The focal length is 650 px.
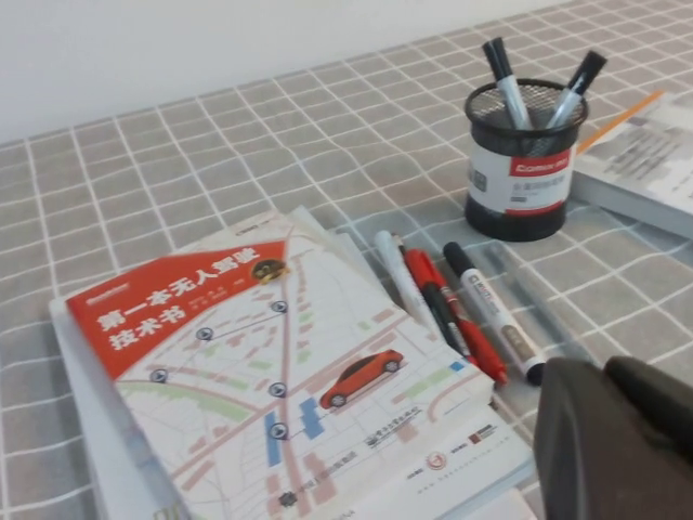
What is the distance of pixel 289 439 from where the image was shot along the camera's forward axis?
0.355 metres

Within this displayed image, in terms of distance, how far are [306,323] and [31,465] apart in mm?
182

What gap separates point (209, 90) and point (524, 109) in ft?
1.372

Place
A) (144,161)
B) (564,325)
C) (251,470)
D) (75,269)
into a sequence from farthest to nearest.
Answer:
1. (144,161)
2. (75,269)
3. (564,325)
4. (251,470)

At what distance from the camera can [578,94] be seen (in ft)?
1.513

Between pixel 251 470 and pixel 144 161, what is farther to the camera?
pixel 144 161

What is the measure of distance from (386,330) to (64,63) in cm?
47.9

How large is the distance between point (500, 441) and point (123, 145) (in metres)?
0.498

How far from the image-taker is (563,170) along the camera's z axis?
1.578 ft

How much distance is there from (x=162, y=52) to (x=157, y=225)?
0.811 feet

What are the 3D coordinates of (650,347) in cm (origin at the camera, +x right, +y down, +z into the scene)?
(19.6, 5.0, 41.8)

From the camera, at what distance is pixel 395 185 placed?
57.8 cm

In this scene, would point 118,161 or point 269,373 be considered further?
point 118,161

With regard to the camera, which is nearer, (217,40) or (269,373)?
(269,373)

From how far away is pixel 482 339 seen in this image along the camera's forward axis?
422 millimetres

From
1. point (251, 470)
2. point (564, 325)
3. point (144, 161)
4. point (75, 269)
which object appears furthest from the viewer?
point (144, 161)

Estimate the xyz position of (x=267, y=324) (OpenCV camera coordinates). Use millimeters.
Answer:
(-46, 36, 421)

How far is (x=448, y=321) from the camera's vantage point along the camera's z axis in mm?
430

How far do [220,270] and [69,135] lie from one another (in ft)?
1.116

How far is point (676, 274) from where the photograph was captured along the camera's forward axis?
46.4 cm

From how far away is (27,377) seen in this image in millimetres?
443

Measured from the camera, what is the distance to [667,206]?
49.3 centimetres

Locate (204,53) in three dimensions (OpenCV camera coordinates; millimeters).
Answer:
(-150, -238, 731)
